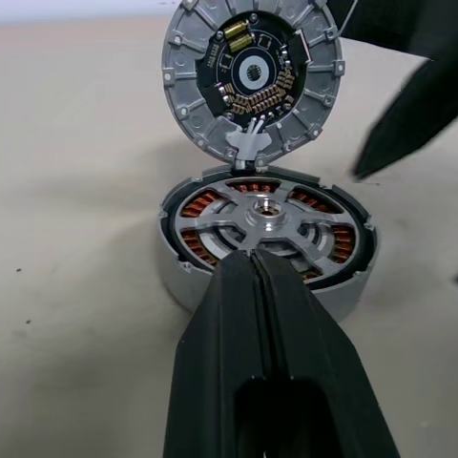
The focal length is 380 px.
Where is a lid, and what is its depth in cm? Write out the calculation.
Location: (252, 75)
Edges: (163, 83), (339, 83)
Apparent size = 339 − 163 = 176 px
Physical size ≈ 8.4 cm
Depth = focal length × physical size ÷ apparent size = 380 × 8.4 ÷ 176 = 18.1 cm
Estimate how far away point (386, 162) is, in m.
0.142
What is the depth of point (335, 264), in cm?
13.9
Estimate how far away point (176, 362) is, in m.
0.067
